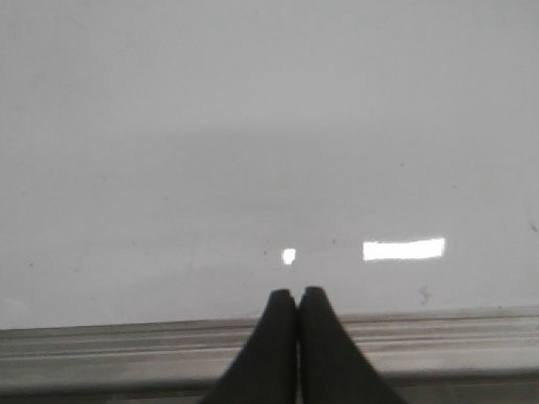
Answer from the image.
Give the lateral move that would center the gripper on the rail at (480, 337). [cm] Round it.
It's 6 centimeters to the right.
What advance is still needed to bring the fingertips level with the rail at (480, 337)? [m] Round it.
About 0.03 meters along the axis.
